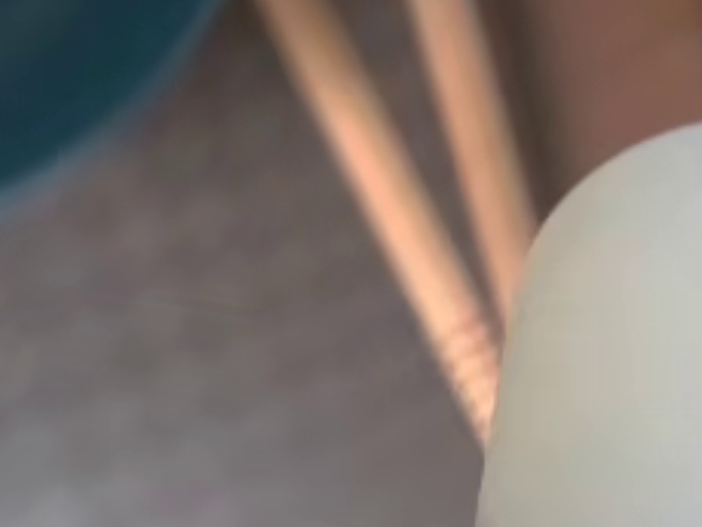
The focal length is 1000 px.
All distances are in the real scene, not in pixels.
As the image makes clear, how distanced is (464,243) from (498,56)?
54 millimetres

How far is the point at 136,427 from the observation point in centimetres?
23.5

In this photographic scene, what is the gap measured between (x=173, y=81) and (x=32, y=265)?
5.2 centimetres

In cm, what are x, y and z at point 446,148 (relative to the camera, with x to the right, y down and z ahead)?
(2.7, -3.2, 27.3)

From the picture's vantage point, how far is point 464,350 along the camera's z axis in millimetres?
278

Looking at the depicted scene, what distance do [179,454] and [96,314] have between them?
0.039m

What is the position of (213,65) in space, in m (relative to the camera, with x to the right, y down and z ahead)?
(-0.032, -0.047, 0.240)

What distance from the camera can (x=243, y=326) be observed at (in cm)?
24.7

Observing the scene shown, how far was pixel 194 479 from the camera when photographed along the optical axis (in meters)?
0.242

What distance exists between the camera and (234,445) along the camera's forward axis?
24.7 cm

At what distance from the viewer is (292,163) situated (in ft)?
0.826

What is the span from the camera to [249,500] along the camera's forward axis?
0.250 meters

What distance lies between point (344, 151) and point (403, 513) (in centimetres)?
9.9

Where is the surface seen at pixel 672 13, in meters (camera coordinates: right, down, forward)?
(0.107, -0.083, 0.320)

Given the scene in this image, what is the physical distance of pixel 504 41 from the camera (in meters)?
0.279

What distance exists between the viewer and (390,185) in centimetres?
26.5

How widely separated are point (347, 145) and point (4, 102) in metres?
0.095

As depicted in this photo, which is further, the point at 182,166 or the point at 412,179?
the point at 412,179
